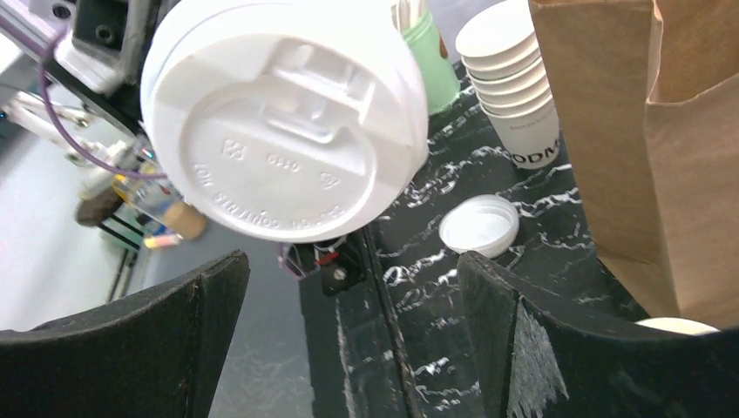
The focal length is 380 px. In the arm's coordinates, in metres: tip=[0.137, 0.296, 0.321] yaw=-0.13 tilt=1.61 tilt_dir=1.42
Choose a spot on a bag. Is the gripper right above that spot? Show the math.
Bag: pixel (640, 56)
Spot straight below the gripper: (350, 257)
Offset right in the picture ≈ 0.137 m
Offset up in the picture ≈ 0.074 m
Picture right, in the arm's axes = (cos(yaw), sin(yaw)) = (cos(-0.13), sin(-0.13)) = (0.992, -0.130)
Picture up, in the arm's axes = (-sin(yaw), cos(yaw)) = (0.130, 0.992)
Move = offset right · picture right + offset up · picture up = 0.137 · (0.992, -0.130) + 0.074 · (0.130, 0.992) = (0.146, 0.056) m
Target = tip + move = (0.137, 0.296) + (0.146, 0.056) = (0.283, 0.352) m
Length of the move = √(0.146² + 0.056²) = 0.156 m
Lined up (within 0.02 m)? 0.156 ≥ 0.02, so no
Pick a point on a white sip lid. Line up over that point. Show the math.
White sip lid: pixel (478, 228)
Spot straight below the gripper: (350, 257)
Offset right in the picture ≈ 0.016 m
Offset up in the picture ≈ 0.212 m
Picture right, in the arm's axes = (cos(yaw), sin(yaw)) = (cos(-0.13), sin(-0.13)) = (0.992, -0.130)
Picture up, in the arm's axes = (-sin(yaw), cos(yaw)) = (0.130, 0.992)
Move = offset right · picture right + offset up · picture up = 0.016 · (0.992, -0.130) + 0.212 · (0.130, 0.992) = (0.043, 0.208) m
Target = tip + move = (0.137, 0.296) + (0.043, 0.208) = (0.180, 0.504) m
Length of the move = √(0.043² + 0.208²) = 0.212 m
Lined up before the move (within 0.02 m)? 0.212 ≥ 0.02, so no
